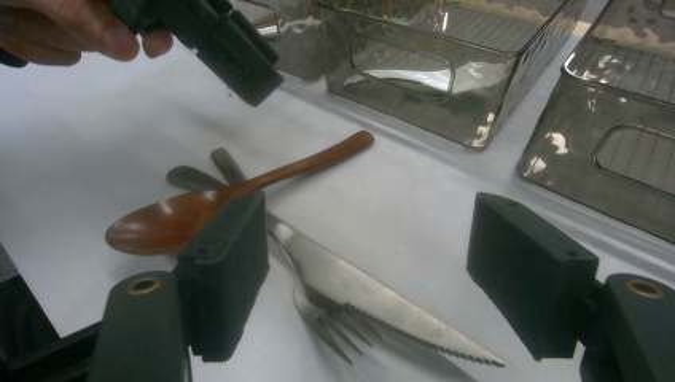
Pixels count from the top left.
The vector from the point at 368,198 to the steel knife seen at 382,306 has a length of 8.4 cm.
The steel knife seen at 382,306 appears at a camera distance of 16.3 cm.
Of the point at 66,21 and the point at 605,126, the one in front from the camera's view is the point at 66,21.
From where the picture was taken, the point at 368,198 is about 23.0 cm away.
